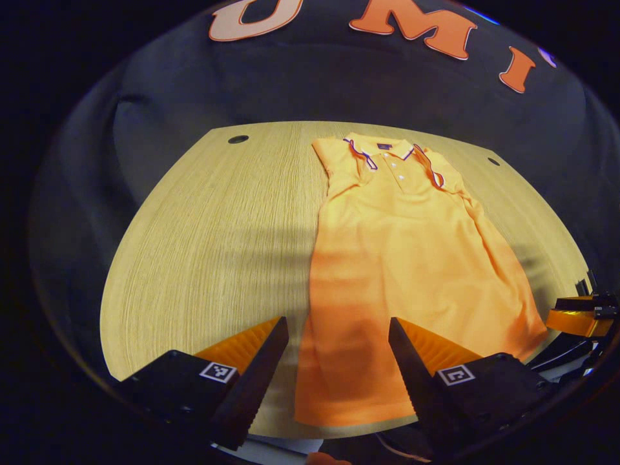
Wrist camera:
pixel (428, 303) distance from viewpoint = 7 in
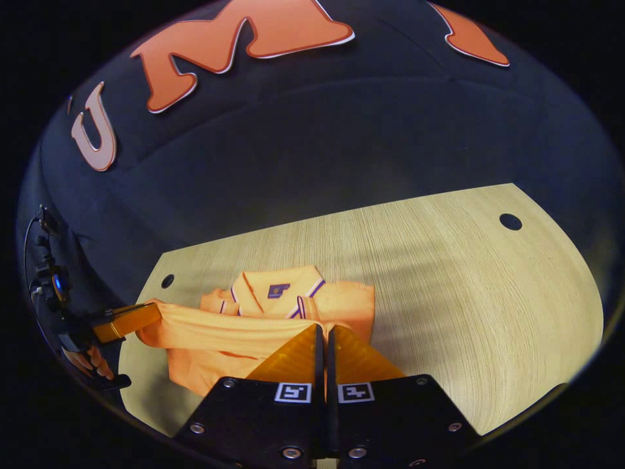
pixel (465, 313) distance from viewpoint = 8 in
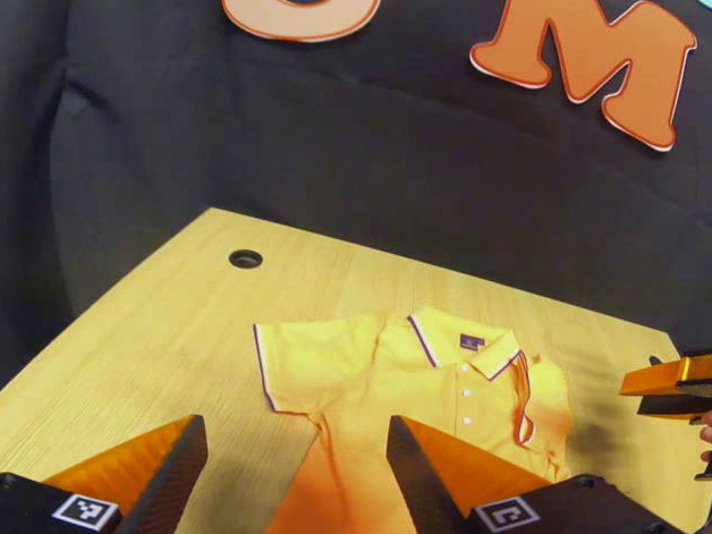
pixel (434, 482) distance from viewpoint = 4 in
